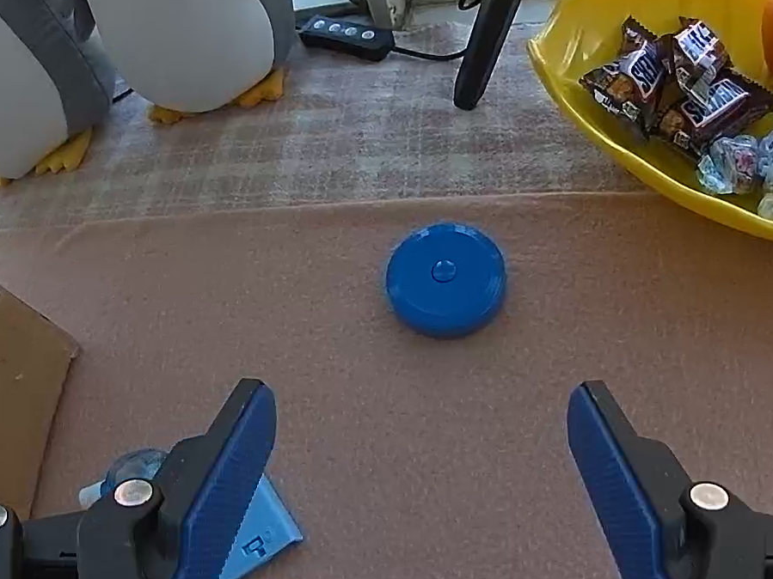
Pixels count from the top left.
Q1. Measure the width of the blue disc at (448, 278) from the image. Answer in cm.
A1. Around 5.0 centimetres, I'd say.

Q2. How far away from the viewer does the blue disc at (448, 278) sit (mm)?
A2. 216 millimetres.

